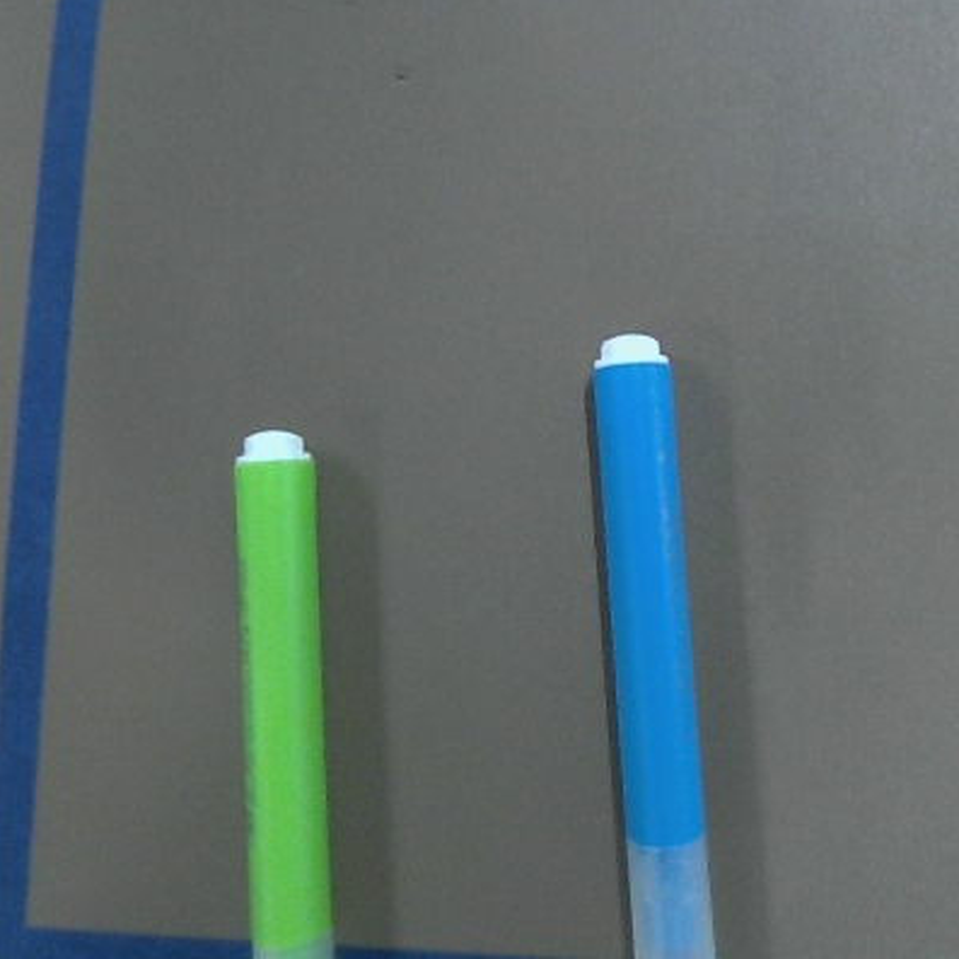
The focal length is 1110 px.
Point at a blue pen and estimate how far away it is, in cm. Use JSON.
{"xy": [643, 595], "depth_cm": 20.5}
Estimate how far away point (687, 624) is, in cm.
20.8
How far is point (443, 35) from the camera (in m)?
0.23
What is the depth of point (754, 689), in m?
0.22
